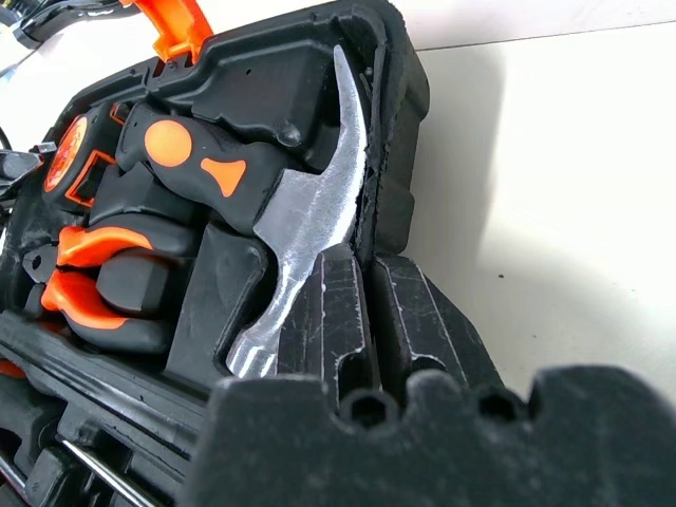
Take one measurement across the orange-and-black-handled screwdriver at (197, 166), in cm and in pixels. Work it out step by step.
Real span ~ 2.9 cm
Opposite edges: (182, 196), (218, 129)
Span in the image = sqrt((218 - 182)**2 + (196 - 129)**2) = 76 px
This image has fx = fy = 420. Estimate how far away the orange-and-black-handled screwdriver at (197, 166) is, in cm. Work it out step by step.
Depth = focal length * real span / span in the image = 420 * 2.9 / 76 = 16.0 cm
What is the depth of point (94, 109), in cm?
21.8
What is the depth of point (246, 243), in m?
0.133
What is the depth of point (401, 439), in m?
0.045
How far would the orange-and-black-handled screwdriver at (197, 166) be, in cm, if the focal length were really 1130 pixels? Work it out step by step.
Depth = focal length * real span / span in the image = 1130 * 2.9 / 76 = 43.1 cm
